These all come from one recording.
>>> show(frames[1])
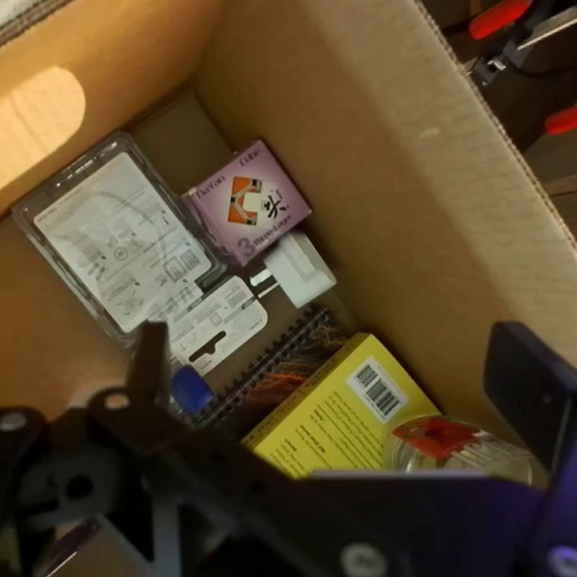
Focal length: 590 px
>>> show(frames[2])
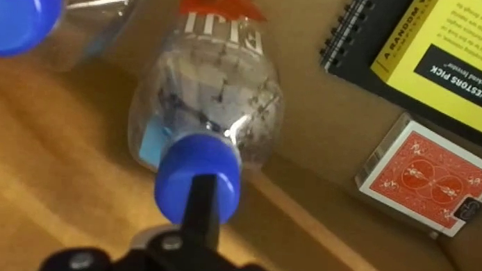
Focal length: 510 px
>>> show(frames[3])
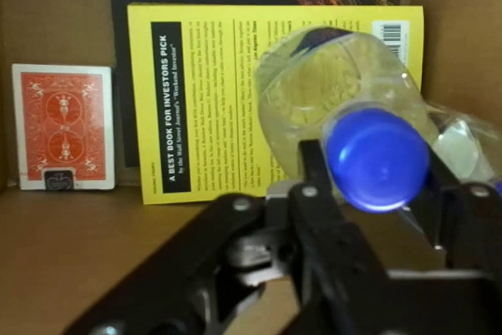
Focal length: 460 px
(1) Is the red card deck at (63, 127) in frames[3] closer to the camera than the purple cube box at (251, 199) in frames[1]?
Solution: Yes.
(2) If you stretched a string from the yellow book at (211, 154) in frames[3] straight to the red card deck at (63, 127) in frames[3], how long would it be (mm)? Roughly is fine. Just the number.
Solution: 108
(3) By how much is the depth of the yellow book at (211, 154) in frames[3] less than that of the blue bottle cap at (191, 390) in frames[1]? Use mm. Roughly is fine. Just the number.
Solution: 63
